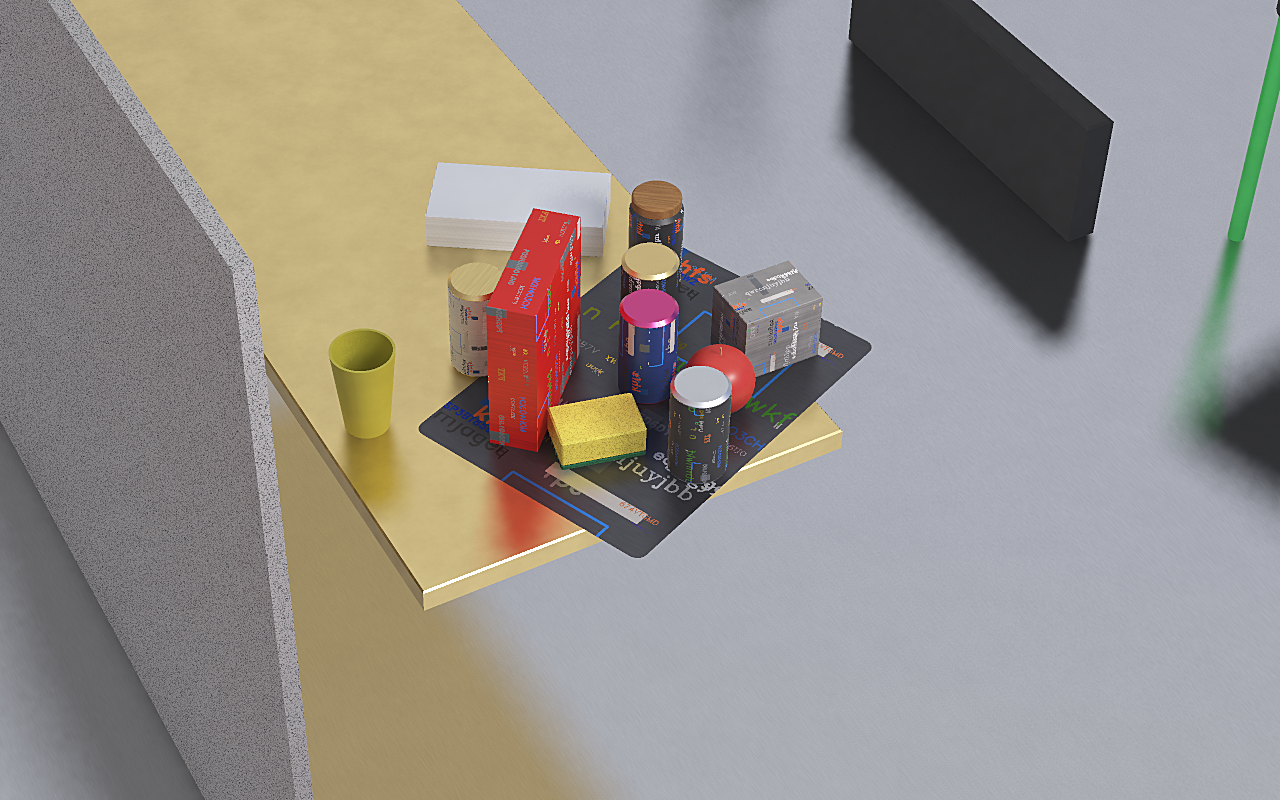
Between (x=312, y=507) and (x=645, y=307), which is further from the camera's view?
(x=312, y=507)

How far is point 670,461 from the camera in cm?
268.2

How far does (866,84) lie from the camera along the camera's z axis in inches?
171.16

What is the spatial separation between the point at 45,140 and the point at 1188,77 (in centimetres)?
237.3

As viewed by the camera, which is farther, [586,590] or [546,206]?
[586,590]

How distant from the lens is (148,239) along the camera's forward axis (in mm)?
2395

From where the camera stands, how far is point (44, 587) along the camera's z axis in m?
3.423

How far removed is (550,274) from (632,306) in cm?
12.5

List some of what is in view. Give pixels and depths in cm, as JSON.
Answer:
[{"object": "can", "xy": [647, 345], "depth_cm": 271.1}, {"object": "sponge", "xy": [596, 431], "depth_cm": 268.4}]

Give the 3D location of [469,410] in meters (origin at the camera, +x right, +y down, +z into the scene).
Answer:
(-0.192, 0.012, 2.763)

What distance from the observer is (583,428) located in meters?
2.687

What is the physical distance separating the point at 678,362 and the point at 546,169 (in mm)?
343

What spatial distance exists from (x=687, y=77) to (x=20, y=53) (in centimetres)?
187.2

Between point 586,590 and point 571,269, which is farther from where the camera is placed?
point 586,590

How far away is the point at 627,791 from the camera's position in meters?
3.182

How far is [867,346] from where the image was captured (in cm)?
285.7

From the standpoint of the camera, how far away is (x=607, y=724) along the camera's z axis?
3264 millimetres

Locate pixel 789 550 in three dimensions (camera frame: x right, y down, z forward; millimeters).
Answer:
(214, 215, 3506)
